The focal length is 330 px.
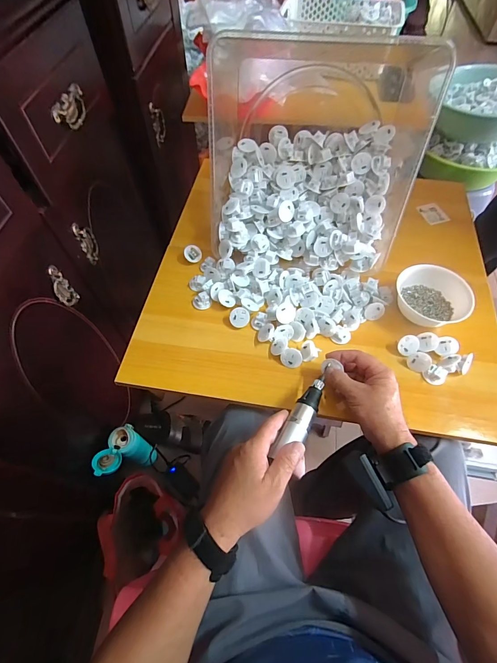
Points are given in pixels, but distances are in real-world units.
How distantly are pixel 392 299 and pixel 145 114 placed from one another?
63.3 centimetres

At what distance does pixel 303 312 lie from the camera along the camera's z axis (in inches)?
21.43

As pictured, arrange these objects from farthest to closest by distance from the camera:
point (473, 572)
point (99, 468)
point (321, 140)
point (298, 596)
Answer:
point (99, 468)
point (321, 140)
point (298, 596)
point (473, 572)

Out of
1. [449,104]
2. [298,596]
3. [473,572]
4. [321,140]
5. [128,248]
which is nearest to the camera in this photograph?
[473,572]

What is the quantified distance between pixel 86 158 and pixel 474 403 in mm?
736

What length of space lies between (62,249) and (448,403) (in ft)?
2.178

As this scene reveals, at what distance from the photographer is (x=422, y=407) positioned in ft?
1.602

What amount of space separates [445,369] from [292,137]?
0.460 metres

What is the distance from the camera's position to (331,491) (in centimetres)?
67.0

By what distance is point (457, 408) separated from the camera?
486mm

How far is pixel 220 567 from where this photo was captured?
12.45 inches

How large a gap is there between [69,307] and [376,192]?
56.7cm

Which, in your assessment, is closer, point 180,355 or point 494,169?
point 180,355

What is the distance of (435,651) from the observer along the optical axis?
1.204 feet

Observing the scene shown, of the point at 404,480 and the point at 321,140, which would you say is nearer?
the point at 404,480

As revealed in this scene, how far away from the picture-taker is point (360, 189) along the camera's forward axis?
56.5 centimetres

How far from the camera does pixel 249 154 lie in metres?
0.579

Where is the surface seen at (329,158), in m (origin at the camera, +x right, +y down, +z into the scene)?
(0.137, -0.291, 0.577)

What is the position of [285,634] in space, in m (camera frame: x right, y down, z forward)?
(0.045, 0.368, 0.375)

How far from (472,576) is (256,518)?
217 millimetres

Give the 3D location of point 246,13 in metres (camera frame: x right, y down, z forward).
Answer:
(-0.006, -0.733, 0.804)

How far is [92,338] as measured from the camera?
2.217 ft

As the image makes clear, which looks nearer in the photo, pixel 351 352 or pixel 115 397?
pixel 351 352
